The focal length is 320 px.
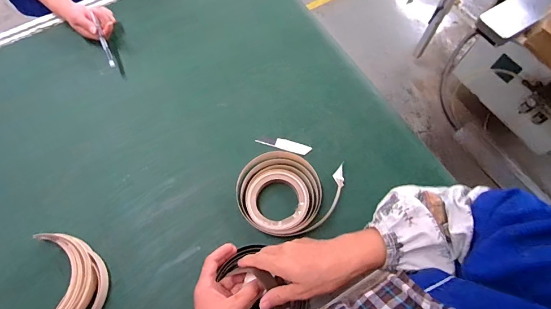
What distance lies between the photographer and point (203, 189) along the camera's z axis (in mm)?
597

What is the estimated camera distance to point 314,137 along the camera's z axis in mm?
623

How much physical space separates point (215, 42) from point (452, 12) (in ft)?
6.37

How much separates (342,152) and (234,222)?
241 mm

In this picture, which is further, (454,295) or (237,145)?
(237,145)

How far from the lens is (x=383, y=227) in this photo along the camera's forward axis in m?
0.38

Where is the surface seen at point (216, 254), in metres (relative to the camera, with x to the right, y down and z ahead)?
(-0.079, 0.134, 0.424)

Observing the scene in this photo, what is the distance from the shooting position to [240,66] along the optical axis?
0.69 meters

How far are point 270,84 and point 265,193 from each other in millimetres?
236

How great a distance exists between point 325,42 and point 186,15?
333 millimetres

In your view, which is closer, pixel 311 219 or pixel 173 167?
pixel 311 219

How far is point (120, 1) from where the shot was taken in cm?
76.5

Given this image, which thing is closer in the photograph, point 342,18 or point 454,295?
point 454,295

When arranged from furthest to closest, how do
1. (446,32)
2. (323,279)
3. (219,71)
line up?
(446,32)
(219,71)
(323,279)

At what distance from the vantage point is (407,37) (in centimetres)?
189.5

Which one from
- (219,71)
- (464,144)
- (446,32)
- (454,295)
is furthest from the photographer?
(446,32)

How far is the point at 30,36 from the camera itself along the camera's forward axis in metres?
0.73

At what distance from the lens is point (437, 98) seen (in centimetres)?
179.9

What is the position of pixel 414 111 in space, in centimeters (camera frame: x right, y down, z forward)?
(78.8, -24.1, 179.4)

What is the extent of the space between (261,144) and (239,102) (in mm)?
112

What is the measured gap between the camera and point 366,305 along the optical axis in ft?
1.07

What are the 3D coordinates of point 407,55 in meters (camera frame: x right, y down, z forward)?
(0.783, -0.589, 1.882)

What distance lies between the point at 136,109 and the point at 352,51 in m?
1.59
